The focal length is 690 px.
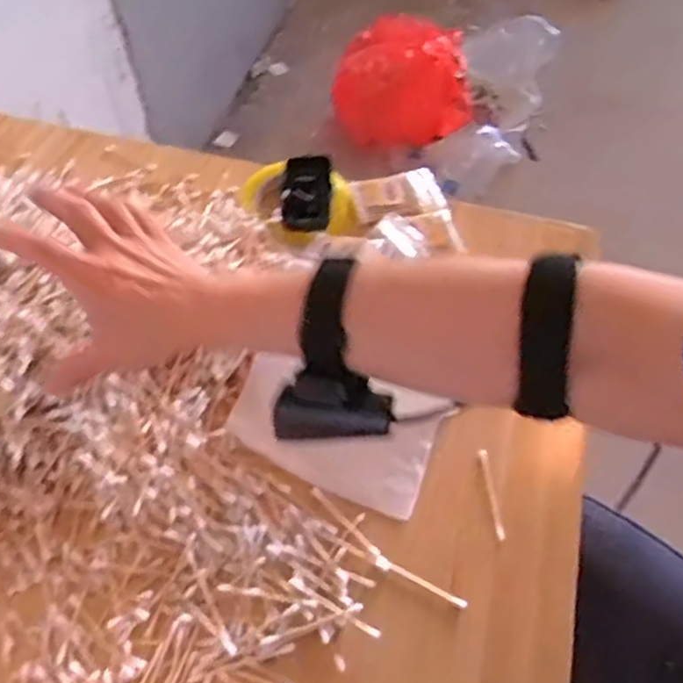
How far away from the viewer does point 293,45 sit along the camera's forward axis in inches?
70.29

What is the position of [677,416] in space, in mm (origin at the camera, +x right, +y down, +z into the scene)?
(154, 33, 318)

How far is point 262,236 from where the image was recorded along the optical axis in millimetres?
679

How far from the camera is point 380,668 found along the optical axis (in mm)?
512

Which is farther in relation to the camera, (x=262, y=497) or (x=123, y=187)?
(x=123, y=187)

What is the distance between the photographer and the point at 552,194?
159.1cm

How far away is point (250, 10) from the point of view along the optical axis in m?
1.709

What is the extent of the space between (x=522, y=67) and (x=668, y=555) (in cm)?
123.2

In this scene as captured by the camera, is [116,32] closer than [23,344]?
No

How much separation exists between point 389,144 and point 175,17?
70.3cm

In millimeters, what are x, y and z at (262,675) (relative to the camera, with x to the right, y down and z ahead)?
(-54, 227, 509)

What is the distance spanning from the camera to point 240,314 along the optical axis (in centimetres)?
41.2

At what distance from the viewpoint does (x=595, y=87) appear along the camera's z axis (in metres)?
1.510

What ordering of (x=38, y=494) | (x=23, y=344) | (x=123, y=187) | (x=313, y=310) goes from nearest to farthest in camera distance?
(x=313, y=310) → (x=23, y=344) → (x=38, y=494) → (x=123, y=187)

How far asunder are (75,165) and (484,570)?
2.008 feet

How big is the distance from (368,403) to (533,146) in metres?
1.267

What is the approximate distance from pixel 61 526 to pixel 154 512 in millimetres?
74

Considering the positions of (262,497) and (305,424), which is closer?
(305,424)

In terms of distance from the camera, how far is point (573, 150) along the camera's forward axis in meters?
1.548

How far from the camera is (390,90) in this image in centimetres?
132.7

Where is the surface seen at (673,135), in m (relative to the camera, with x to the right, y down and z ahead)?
(0.764, -0.473, 1.513)

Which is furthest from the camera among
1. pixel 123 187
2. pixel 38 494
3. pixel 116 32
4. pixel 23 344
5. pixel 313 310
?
pixel 116 32

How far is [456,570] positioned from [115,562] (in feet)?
0.843
